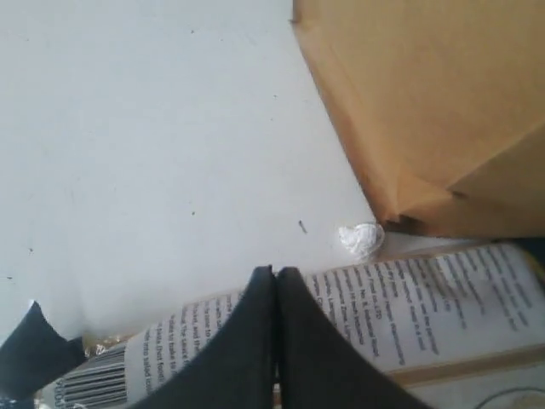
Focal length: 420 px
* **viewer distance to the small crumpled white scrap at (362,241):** 193 millimetres
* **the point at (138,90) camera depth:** 245 millimetres
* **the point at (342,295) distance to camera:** 171 millimetres
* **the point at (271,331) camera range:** 84 millimetres
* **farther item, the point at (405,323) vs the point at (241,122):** The point at (241,122)
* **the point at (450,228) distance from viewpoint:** 185 millimetres
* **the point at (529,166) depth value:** 108 millimetres
